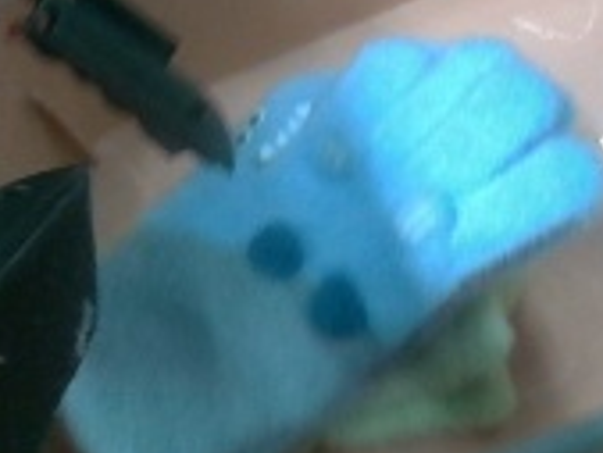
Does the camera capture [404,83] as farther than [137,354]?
Yes

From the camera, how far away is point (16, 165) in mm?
249

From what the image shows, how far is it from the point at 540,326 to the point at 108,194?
0.519ft

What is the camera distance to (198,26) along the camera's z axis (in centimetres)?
27.2

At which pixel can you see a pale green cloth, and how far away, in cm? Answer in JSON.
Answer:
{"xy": [429, 397], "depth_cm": 19.7}

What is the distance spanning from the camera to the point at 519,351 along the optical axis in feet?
0.732

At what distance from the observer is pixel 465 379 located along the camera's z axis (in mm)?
195

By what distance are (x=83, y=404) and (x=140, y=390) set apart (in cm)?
1.2

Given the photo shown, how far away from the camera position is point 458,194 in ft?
0.566

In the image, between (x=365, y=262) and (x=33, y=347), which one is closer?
(x=33, y=347)

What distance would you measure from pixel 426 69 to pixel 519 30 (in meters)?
0.098

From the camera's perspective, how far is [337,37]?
0.292 meters

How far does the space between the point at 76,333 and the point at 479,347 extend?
4.88 inches

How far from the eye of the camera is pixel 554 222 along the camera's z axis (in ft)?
0.530

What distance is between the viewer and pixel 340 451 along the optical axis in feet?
0.714

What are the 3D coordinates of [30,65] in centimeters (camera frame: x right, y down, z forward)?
(-9.2, -5.4, 25.8)

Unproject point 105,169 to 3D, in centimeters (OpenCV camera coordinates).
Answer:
(-7.4, -2.2, 29.2)

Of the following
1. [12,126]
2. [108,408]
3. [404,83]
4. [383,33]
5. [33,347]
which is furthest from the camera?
[383,33]
